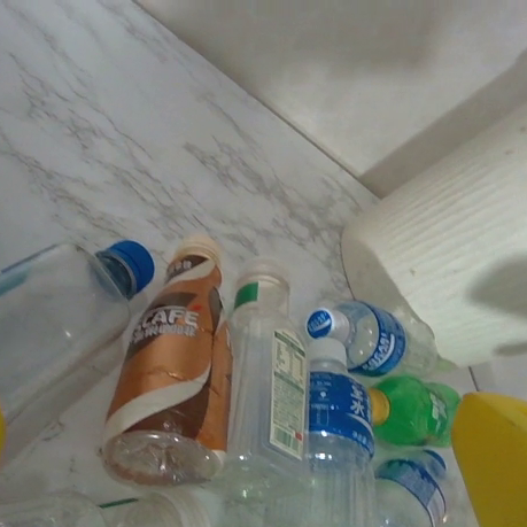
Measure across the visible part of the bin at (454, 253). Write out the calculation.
Real size ≈ 21.7 cm
Edge pixels: (437, 163), (499, 356)
Size in pixels = √((499 − 437)² + (356 − 163)²) = 203 px
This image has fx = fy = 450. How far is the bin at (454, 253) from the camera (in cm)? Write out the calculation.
Distance = focal length × real size / size in pixels = 450 × 21.7 / 203 = 48.1 cm
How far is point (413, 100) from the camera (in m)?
0.594
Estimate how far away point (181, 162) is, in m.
0.390
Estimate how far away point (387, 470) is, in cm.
34.3
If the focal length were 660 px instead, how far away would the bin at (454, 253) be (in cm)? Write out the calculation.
Distance = focal length × real size / size in pixels = 660 × 21.7 / 203 = 70.6 cm
